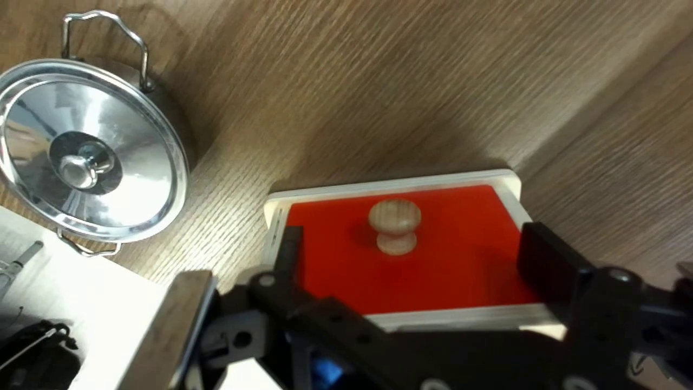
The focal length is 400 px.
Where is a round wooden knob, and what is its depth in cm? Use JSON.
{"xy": [396, 213], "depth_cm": 18.5}
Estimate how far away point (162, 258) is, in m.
0.282
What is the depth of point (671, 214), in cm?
24.9
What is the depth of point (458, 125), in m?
0.221
